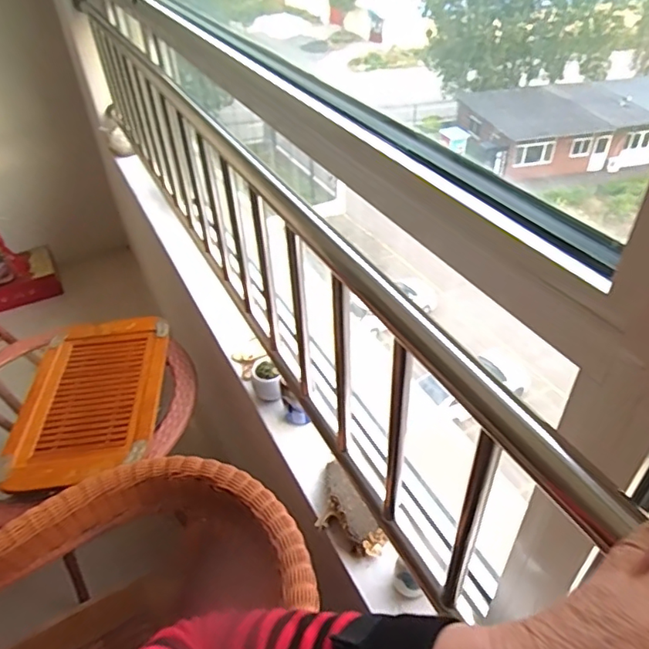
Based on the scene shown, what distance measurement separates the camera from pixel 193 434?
2394 mm

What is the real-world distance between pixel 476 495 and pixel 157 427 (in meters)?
0.910

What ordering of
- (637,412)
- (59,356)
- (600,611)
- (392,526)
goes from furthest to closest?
(59,356) > (392,526) > (637,412) > (600,611)

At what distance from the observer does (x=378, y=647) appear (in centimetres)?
30.7

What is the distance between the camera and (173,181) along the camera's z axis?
144.9 cm

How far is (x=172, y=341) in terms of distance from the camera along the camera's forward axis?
1.433 m

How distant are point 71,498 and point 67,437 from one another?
24.7cm

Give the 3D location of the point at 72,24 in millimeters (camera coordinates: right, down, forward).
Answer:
(-881, -1052, 1912)

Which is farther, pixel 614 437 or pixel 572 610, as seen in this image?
pixel 614 437

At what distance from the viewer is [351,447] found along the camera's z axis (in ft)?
2.655

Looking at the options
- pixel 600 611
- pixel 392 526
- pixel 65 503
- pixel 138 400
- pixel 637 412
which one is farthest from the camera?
pixel 138 400

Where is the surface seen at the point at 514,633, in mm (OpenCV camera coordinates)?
(102, 165, 282)

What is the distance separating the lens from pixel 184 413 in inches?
50.84

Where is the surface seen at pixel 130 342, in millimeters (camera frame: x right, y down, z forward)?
(-503, 46, 1416)

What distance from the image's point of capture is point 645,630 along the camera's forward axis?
24.6 centimetres

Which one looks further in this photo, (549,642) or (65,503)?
(65,503)

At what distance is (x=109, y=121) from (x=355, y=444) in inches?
76.21

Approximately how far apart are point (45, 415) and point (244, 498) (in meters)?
0.605

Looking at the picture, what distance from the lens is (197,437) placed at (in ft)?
7.801

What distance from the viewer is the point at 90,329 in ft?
4.799

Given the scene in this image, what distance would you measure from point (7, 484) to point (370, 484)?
0.763 metres

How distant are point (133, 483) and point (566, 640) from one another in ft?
2.910

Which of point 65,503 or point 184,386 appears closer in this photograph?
point 65,503
